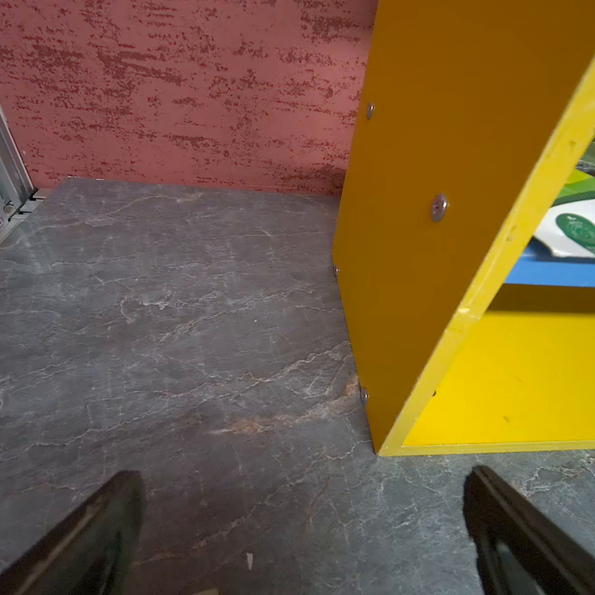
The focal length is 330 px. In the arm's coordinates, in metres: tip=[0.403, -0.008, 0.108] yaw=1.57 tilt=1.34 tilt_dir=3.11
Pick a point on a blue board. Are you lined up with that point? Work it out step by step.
Blue board: pixel (539, 269)
Going straight down, the gripper lands at: (279, 576)
Gap right in the image: about 0.076 m
Gap up in the image: about 0.052 m
Image right, in the arm's axes = (cos(yaw), sin(yaw)) = (cos(1.57), sin(1.57)) = (0.001, 1.000)
Image up, in the arm's axes = (-sin(yaw), cos(yaw)) = (-1.000, 0.001)
Move = gap right * image right + gap up * image up = 0.076 * (0.001, 1.000) + 0.052 * (-1.000, 0.001) = (-0.052, 0.076) m
Goal = tip + move = (0.403, -0.008) + (-0.052, 0.076) = (0.351, 0.068) m
Length of the move = sqrt((-0.052)^2 + 0.076^2) = 0.092 m
Lined up (within 0.02 m)? 0.092 >= 0.02, so no
